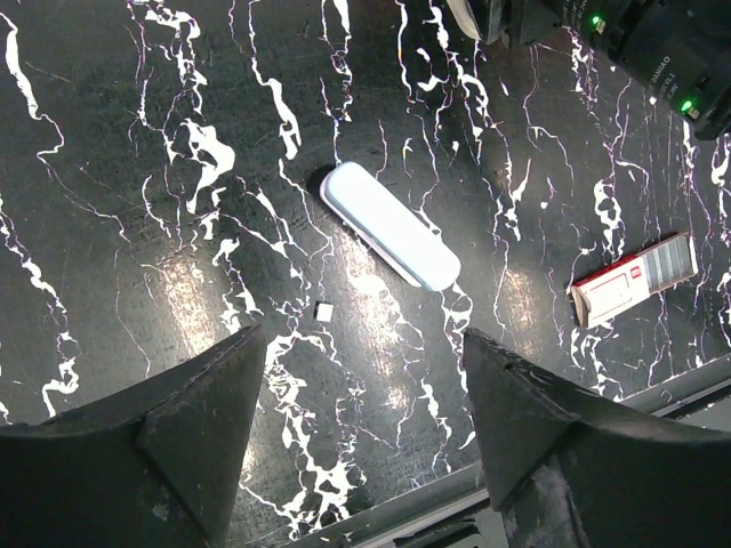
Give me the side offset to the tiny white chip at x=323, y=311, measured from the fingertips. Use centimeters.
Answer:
3.0 cm to the left
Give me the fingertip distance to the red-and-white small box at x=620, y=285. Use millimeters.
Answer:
About 316 mm
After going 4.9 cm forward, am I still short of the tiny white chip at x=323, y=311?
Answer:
Yes
